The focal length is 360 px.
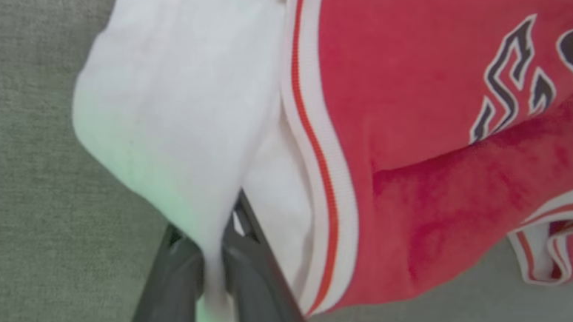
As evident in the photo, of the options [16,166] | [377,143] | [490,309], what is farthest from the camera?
[490,309]

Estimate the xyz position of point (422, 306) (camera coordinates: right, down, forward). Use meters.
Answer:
(0.068, 0.075, 0.209)

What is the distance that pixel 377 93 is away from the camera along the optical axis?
0.16m

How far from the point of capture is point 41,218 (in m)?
0.11

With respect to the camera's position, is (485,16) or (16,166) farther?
(485,16)

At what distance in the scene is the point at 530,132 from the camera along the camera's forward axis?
217 millimetres

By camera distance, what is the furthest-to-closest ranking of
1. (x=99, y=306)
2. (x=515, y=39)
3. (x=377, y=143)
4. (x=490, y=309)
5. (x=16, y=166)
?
(x=490, y=309)
(x=515, y=39)
(x=377, y=143)
(x=99, y=306)
(x=16, y=166)

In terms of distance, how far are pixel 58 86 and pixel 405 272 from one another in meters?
0.16

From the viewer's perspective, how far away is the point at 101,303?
12.8cm

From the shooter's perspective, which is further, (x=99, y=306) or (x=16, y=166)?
(x=99, y=306)

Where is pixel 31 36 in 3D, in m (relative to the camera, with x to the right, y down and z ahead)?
(-0.081, -0.040, 0.101)

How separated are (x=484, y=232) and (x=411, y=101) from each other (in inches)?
2.81

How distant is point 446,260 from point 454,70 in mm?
85

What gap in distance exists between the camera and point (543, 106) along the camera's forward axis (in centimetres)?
20.4

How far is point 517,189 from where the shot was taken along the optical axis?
0.657 feet

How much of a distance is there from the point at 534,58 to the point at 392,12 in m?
0.09

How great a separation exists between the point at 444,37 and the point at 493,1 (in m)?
0.04

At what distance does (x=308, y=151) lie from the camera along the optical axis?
140 millimetres

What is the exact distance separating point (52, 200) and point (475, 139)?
0.18m

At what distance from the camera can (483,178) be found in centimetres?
19.8

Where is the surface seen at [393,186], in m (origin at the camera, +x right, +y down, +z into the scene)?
(0.047, 0.011, 0.179)

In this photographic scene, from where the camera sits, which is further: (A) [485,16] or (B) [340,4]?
(A) [485,16]

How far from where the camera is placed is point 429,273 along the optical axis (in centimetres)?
17.6
